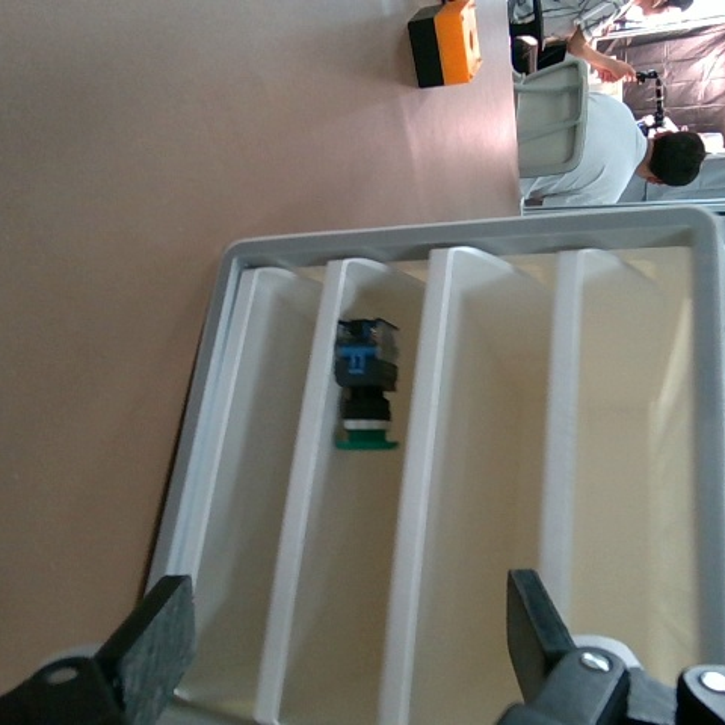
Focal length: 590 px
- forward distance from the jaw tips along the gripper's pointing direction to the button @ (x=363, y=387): 187mm
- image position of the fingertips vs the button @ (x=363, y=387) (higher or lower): lower
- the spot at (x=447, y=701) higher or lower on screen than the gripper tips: lower
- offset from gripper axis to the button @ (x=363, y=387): left: 6mm; up: 35mm
